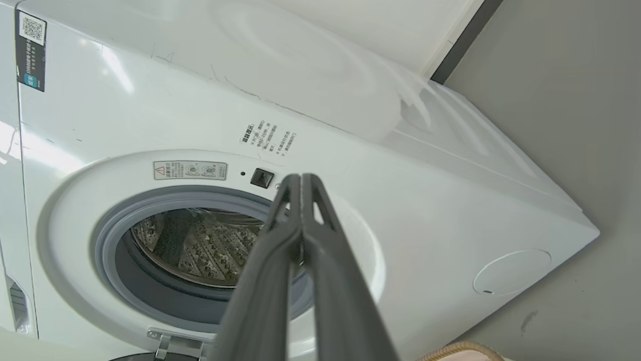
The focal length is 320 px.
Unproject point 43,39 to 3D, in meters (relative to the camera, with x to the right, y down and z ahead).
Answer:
(-0.231, -0.117, 0.239)

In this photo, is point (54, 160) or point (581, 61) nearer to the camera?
point (54, 160)

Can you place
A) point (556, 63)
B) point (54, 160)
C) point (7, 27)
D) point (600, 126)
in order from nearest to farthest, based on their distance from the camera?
point (7, 27), point (54, 160), point (600, 126), point (556, 63)

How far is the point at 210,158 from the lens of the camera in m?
0.344

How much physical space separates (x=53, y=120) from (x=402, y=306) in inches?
20.64

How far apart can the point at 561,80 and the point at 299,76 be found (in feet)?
1.725

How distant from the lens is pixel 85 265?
1.454ft

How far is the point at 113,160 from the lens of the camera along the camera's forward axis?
0.326 m

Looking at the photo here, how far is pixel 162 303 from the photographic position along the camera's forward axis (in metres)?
0.539

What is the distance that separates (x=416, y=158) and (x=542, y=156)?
1.283 feet

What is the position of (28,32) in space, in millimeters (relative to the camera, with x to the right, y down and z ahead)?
(-242, -123, 235)

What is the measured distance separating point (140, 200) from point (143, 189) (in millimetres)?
18

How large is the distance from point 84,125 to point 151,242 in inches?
14.19

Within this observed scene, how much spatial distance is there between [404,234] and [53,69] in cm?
41.0

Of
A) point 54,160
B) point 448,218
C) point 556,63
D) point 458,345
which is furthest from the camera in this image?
point 556,63

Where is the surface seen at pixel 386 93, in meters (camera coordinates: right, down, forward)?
(0.107, -0.143, 0.519)

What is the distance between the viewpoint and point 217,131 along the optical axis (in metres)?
0.302

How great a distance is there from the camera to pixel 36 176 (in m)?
0.322

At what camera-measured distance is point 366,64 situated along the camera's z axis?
626 millimetres

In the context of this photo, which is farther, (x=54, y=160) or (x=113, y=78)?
(x=54, y=160)

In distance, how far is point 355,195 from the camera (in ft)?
1.203

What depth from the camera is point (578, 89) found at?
1.862 ft

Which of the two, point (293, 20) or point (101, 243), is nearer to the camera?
point (101, 243)
